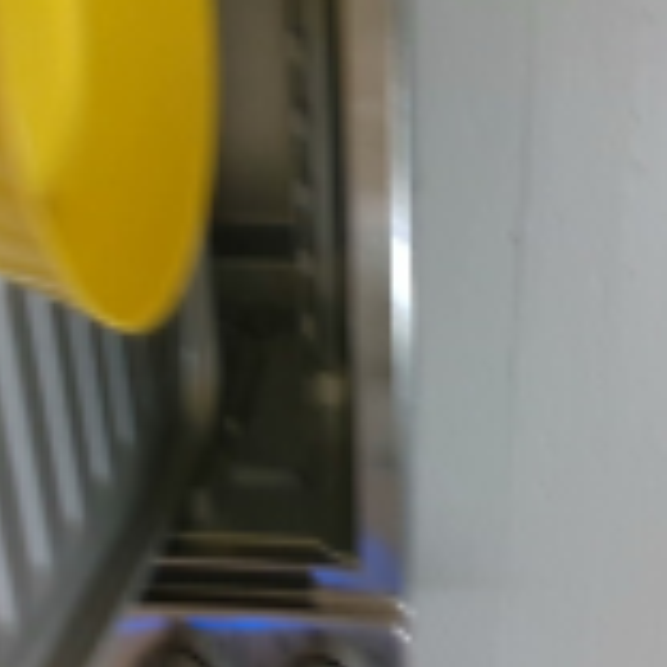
**Question:** How much is the distance from pixel (x=202, y=657) to pixel (x=150, y=509)? Use centimeters.
**Answer:** ~5.1 cm

**Question:** How much is the distance from pixel (x=355, y=157) to pixel (x=60, y=606)? Use centimeters.
**Answer:** ~16.1 cm

**Question:** How much is the distance from pixel (x=291, y=663) to pixel (x=112, y=541)? Use centimeters.
**Answer:** ~8.3 cm

